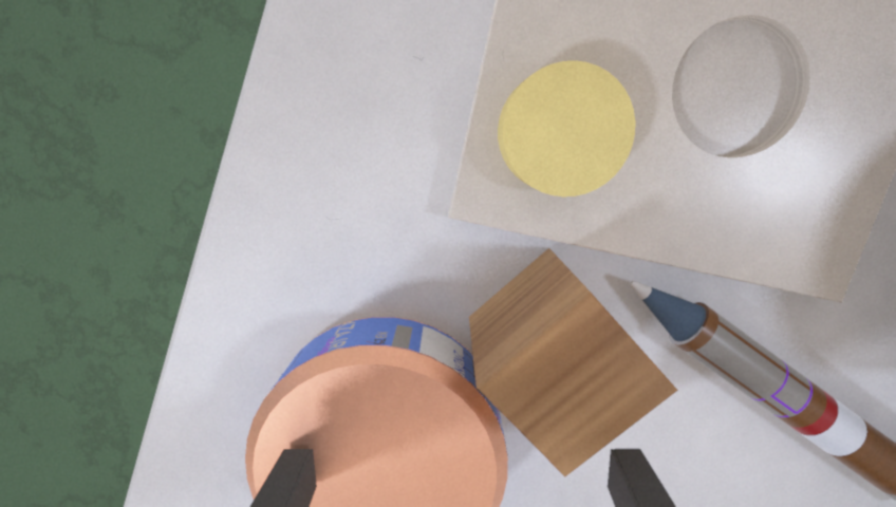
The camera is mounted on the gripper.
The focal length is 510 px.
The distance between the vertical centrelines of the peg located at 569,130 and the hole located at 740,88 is 5.8 centimeters.
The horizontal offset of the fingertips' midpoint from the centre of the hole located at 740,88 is 14.4 centimeters.
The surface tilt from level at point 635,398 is 0°.
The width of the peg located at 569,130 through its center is 3.8 centimeters.
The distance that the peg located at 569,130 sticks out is 1.6 centimeters.
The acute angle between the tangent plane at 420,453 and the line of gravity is 90°.
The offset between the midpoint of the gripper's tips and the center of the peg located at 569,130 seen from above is 10.6 centimeters.
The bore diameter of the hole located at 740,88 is 4.3 centimeters.
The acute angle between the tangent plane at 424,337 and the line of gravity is 0°.
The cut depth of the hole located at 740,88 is 0.7 centimeters.
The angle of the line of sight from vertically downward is 13°.
